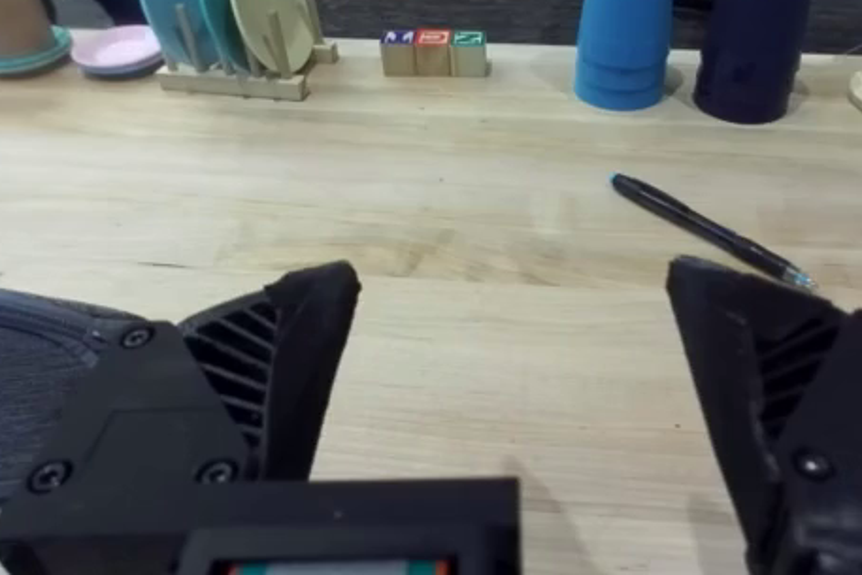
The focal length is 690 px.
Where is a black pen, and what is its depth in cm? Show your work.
Position in the image: (636, 189)
Edges: (612, 177), (816, 288)
Apparent size = sqrt((816 - 612)^2 + (288 - 177)^2) = 232 px
Physical size: about 14.4 cm
Depth = focal length * physical size / apparent size = 690 * 14.4 / 232 = 42.8 cm
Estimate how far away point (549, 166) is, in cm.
49.2
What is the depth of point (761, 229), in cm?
43.9
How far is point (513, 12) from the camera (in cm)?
278.8
